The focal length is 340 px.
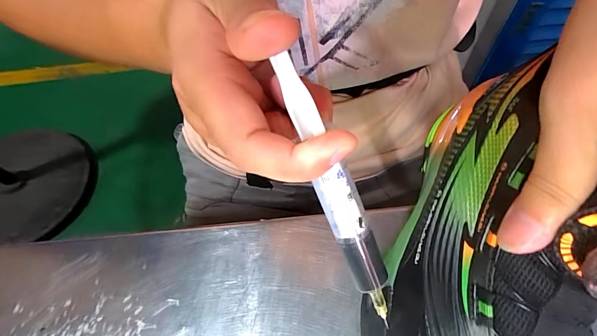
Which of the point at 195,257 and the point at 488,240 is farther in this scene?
the point at 195,257

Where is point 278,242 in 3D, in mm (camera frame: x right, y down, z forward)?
(-13, 53, 241)

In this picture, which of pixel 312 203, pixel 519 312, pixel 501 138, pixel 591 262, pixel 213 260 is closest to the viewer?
pixel 591 262

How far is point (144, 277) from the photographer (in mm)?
238

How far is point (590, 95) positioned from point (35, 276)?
32.1cm

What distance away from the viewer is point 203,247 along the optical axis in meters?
0.242

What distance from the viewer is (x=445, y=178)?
0.178 metres

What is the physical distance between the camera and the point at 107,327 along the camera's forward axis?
0.225m

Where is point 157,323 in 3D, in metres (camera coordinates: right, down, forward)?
(-0.089, 0.100, 0.222)

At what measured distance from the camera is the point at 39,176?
115.8 centimetres

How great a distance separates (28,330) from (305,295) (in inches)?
6.99

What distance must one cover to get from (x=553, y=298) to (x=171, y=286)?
216mm

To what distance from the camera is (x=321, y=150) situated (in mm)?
115

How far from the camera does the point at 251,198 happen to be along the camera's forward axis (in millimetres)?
435

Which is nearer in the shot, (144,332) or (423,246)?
(423,246)

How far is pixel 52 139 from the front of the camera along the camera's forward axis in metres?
1.261

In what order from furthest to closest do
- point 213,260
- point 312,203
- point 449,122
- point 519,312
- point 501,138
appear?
point 312,203 → point 213,260 → point 449,122 → point 501,138 → point 519,312

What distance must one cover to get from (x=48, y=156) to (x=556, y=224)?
1.436 m

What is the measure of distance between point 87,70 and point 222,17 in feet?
4.805

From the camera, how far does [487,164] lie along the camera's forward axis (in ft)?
0.511

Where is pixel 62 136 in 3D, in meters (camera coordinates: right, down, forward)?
(-0.836, -0.108, 1.307)

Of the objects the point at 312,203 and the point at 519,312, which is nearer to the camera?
the point at 519,312

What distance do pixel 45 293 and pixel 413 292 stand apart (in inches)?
9.40
